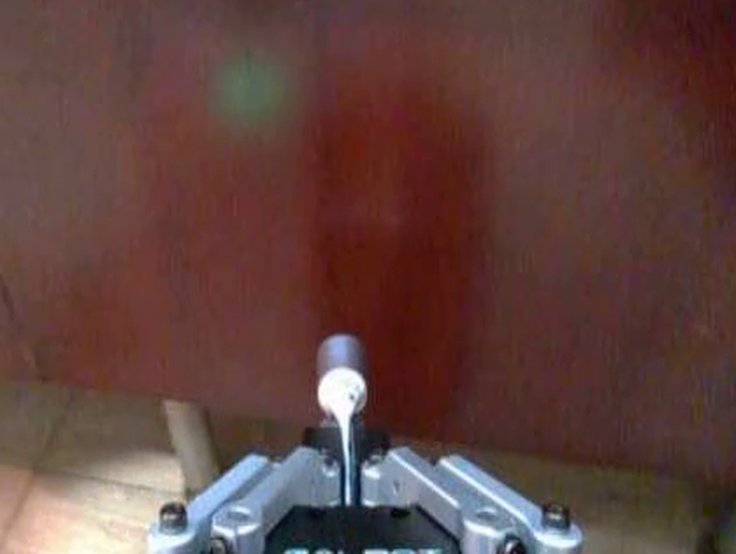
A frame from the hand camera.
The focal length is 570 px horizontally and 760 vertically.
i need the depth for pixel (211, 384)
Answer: That's 523 millimeters.
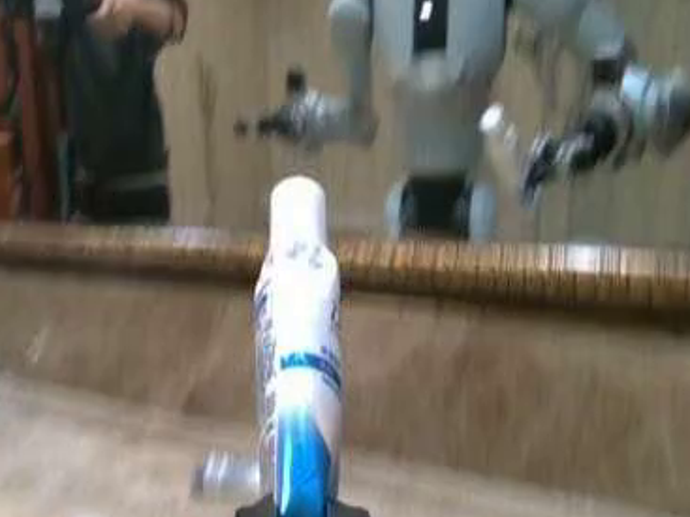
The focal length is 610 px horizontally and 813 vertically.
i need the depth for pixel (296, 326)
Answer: That's 237 millimeters.
